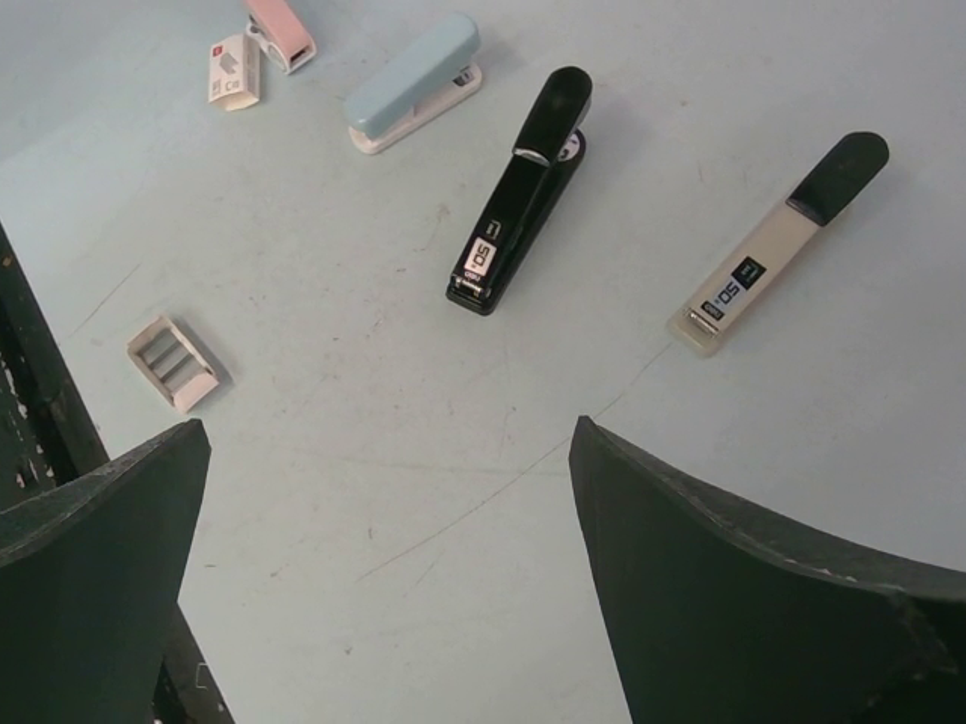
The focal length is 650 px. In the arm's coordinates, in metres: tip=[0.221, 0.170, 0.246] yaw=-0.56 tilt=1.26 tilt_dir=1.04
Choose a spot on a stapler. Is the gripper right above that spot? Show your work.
Stapler: at (550, 147)
Going straight down, the gripper lands at: (423, 540)
Error right in the picture ≈ 0.079 m
Error up in the picture ≈ 0.213 m
Picture right, in the arm's axes = (cos(yaw), sin(yaw)) = (cos(-0.56), sin(-0.56)) = (0.847, -0.531)
Picture up, in the arm's axes = (-sin(yaw), cos(yaw)) = (0.531, 0.847)
Move = error right * picture right + error up * picture up = 0.079 * (0.847, -0.531) + 0.213 * (0.531, 0.847) = (0.180, 0.138) m
Goal = tip + move = (0.221, 0.170) + (0.180, 0.138) = (0.401, 0.308) m
Length of the move = sqrt(0.180^2 + 0.138^2) = 0.227 m
Lined up (within 0.02 m)? 0.227 >= 0.02, so no
